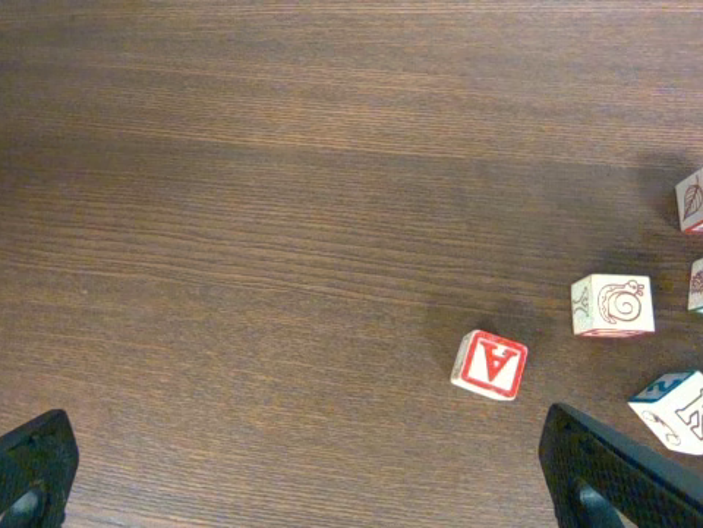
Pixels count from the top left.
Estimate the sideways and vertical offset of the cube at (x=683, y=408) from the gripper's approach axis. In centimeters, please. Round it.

right by 19 cm, down by 10 cm

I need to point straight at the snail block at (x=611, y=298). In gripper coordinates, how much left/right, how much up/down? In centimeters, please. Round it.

right by 17 cm, down by 6 cm

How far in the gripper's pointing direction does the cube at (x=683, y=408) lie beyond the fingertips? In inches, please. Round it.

4 in

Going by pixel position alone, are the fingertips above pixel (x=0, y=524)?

yes

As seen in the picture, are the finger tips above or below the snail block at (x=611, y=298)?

below

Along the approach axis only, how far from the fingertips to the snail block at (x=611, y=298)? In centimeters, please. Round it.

16 cm

